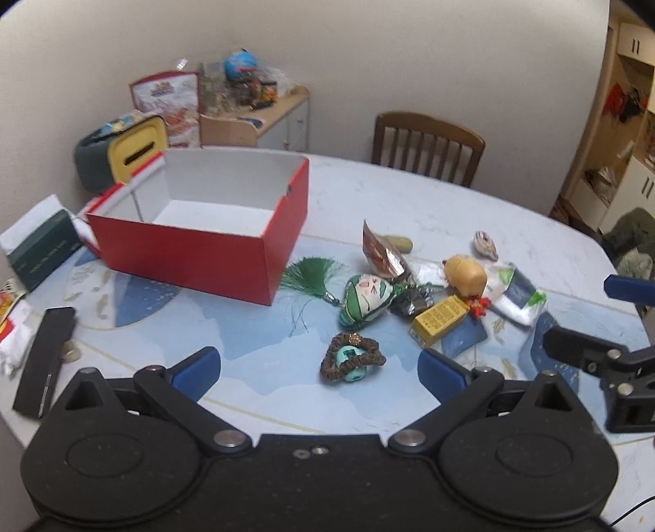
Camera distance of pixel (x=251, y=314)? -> Looks like 14.5in.
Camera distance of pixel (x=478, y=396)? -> Looks like 3.0in.
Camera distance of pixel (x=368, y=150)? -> Looks like 50.7in.
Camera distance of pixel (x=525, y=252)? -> Looks like 19.9in.
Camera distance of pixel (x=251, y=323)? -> Looks like 14.2in.
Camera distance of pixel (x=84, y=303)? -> Looks like 14.0in.
